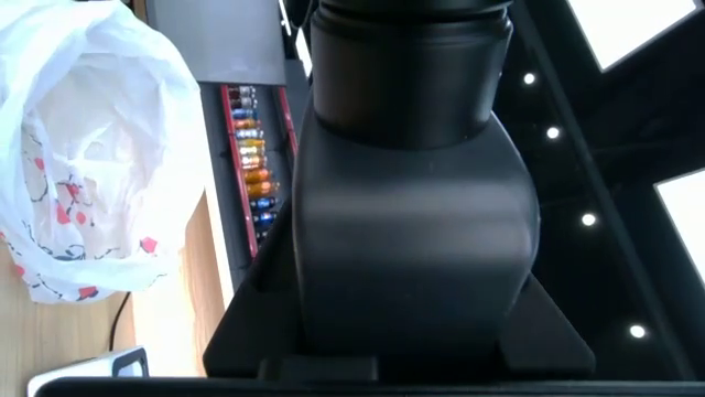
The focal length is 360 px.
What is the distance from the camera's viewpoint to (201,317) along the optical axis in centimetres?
56.2

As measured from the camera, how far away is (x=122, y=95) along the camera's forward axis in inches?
15.43

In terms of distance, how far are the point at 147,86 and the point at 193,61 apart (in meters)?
0.38

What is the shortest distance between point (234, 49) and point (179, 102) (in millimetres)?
417

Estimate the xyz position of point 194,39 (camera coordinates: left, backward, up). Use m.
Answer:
(0.318, -0.724, 0.322)

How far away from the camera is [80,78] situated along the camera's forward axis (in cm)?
40.0

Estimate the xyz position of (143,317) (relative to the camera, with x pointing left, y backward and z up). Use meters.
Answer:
(0.315, -0.544, -0.179)

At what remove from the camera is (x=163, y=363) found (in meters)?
0.53

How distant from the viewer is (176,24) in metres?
0.71

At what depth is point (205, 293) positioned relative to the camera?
0.58 meters

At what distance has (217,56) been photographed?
74.8 cm

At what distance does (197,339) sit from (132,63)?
1.297 feet

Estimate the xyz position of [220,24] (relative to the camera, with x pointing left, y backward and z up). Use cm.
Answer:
(27.4, -75.0, 36.4)

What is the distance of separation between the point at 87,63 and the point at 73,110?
60 mm

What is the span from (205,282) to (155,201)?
178mm

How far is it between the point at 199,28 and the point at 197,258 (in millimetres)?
467

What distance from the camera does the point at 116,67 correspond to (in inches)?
15.66

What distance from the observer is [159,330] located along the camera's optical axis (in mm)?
543
